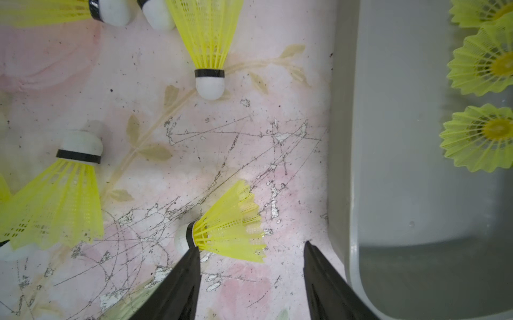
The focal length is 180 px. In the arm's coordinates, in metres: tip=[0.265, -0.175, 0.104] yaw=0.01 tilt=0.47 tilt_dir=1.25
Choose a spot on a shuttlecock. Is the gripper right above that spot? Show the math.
Shuttlecock: at (205, 19)
Going straight down, the gripper lands at: (238, 207)
Offset right in the image ≈ -0.028 m
Offset up in the image ≈ 0.147 m
Image right, in the arm's axes = (cos(yaw), sin(yaw)) = (cos(0.01), sin(0.01)) = (1.000, 0.010)
Image up, in the arm's axes = (-sin(yaw), cos(yaw)) = (-0.010, 1.000)
Move = offset right × image right + offset up × image up = -0.028 × (1.000, 0.010) + 0.147 × (-0.010, 1.000) = (-0.029, 0.147) m
Target = tip + move = (0.265, -0.175) + (-0.029, 0.147) = (0.236, -0.028) m
Distance to move = √((-0.029)² + 0.147²) = 0.150 m
Lined up (within 0.02 m)? 0.150 ≥ 0.02, so no
